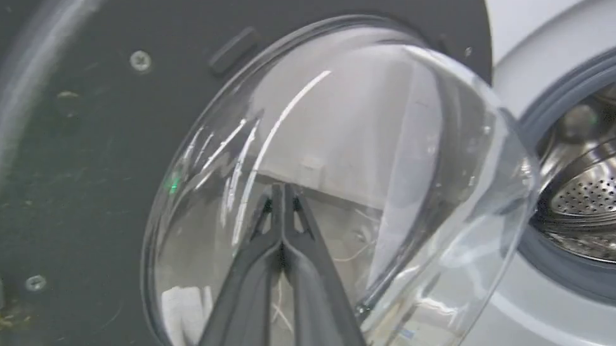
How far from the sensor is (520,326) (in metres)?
0.453

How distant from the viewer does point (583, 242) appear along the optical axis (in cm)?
41.4

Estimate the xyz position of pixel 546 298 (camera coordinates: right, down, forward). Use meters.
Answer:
(0.338, 0.178, 0.441)

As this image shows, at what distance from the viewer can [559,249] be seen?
1.376 ft

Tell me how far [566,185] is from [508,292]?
0.176 meters

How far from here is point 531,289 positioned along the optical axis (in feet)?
1.466

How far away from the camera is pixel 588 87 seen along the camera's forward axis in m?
0.343

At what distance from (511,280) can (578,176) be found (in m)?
0.171

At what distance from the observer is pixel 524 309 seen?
0.459m

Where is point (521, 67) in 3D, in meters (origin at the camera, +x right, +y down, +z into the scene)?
(0.247, -0.122, 0.364)

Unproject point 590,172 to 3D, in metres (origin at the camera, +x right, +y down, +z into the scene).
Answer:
(0.352, -0.001, 0.390)

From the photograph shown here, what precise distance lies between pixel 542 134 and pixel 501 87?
75 mm

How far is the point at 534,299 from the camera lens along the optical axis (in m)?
0.449

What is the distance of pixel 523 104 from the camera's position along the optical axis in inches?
14.83

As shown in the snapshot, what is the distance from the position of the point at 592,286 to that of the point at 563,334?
0.088 metres

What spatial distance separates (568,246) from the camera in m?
0.419
